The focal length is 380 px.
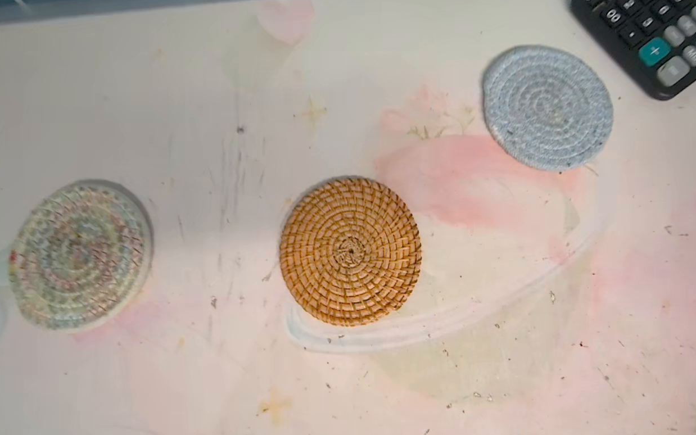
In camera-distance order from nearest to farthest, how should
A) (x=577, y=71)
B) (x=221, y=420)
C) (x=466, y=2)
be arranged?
1. (x=221, y=420)
2. (x=577, y=71)
3. (x=466, y=2)

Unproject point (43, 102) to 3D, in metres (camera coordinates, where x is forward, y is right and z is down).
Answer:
(0.347, -0.260, -0.092)

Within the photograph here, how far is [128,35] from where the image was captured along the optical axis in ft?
1.195

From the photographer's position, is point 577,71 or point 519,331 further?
point 577,71

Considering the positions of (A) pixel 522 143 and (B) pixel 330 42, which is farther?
(B) pixel 330 42

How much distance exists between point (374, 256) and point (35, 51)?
0.350 m

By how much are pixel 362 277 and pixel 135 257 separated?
0.575 ft

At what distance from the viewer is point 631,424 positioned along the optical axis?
0.812ft

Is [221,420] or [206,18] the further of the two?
[206,18]

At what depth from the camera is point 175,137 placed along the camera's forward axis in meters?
0.329

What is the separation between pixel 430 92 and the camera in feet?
1.081

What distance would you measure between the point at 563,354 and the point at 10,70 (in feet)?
1.673

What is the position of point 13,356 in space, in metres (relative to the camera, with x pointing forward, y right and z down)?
(0.284, -0.241, 0.094)

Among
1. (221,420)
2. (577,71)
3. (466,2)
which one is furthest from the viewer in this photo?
(466,2)

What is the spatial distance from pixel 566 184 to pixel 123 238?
0.355 meters

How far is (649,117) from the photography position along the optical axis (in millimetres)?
313

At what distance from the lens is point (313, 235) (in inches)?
11.65

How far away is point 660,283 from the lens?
10.79 inches

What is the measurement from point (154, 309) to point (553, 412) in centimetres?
29.8

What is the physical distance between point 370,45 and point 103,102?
0.235 meters

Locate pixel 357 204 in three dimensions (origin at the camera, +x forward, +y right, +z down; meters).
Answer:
(0.301, 0.008, -0.008)

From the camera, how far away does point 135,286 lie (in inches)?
11.55

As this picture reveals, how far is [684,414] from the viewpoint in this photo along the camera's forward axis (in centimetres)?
24.7
